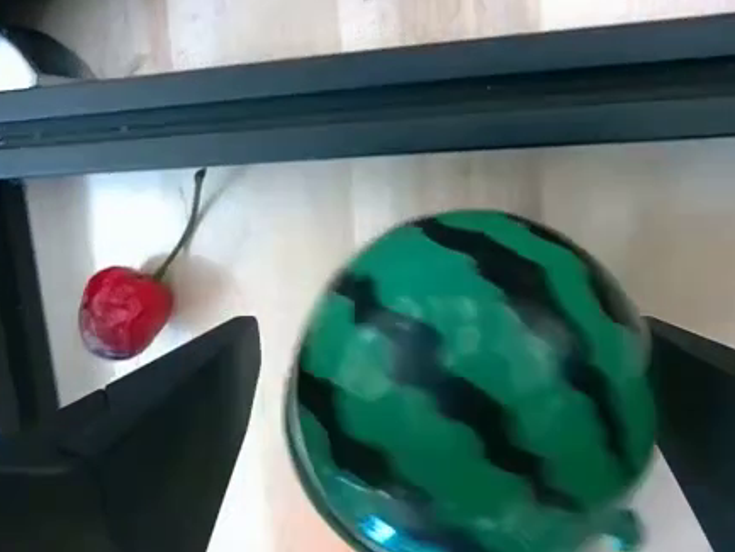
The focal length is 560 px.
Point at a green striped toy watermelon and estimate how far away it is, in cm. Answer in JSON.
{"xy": [471, 374], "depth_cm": 7.3}
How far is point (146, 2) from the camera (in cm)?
13.4
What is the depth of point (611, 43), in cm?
9.3
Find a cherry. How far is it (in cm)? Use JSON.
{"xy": [121, 309], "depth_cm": 13.3}
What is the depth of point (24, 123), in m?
0.13
